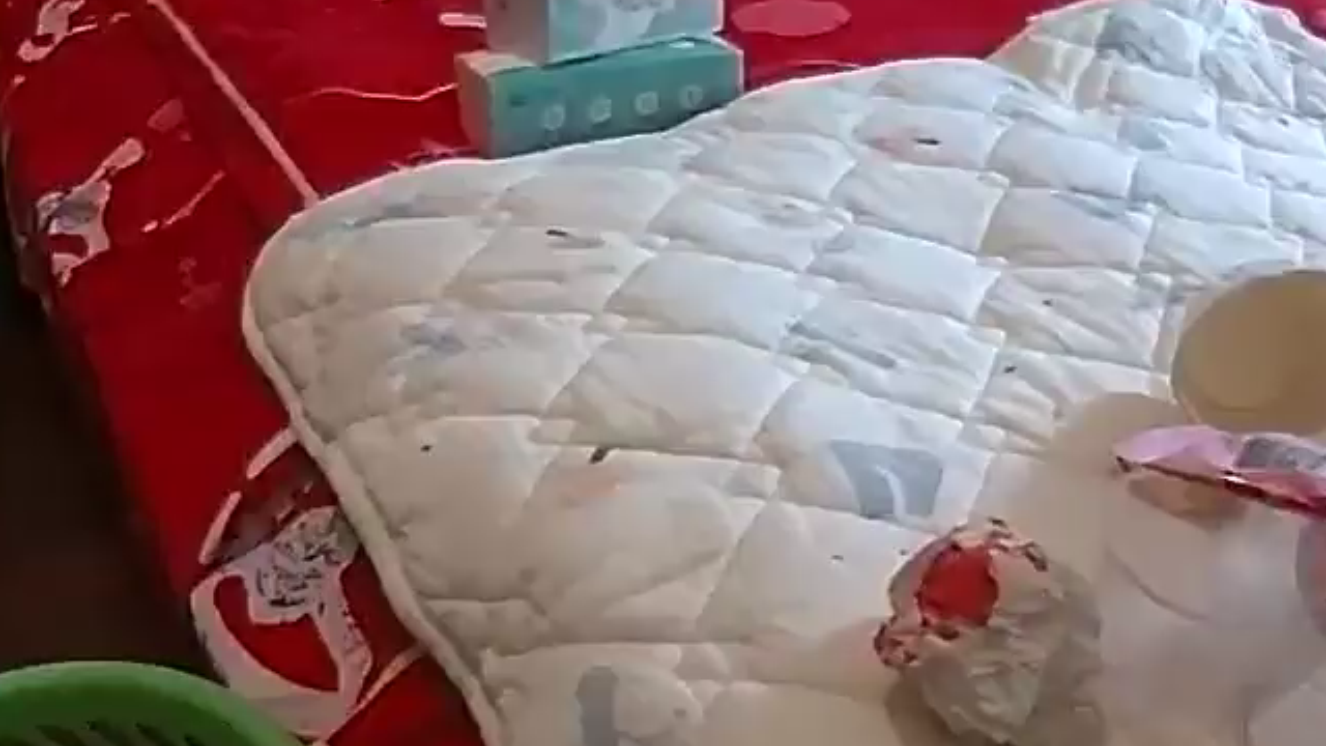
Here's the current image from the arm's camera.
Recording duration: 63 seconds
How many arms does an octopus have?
An octopus has eight arms.

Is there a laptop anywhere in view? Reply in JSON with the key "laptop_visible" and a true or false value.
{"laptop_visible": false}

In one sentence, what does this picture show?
A pale quilted mat is spread over a red patterned cloth, with teal boxes behind it, a crumpled white and red item on it, and part of a green plastic object in the corner.

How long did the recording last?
The recording lasted 63 seconds.

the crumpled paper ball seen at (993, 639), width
6.3 centimeters

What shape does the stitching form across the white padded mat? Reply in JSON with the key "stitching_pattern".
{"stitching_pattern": "diamond"}

